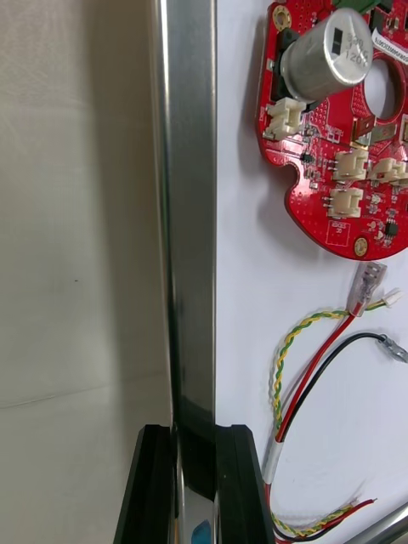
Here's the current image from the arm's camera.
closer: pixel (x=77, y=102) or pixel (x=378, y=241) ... Pixel (x=77, y=102)
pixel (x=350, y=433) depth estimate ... 20 cm
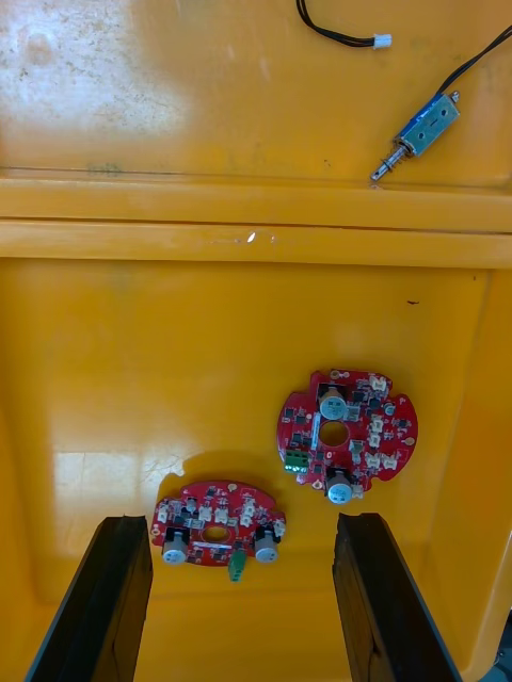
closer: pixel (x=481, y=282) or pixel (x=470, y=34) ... Pixel (x=470, y=34)
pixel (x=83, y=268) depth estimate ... 24 cm
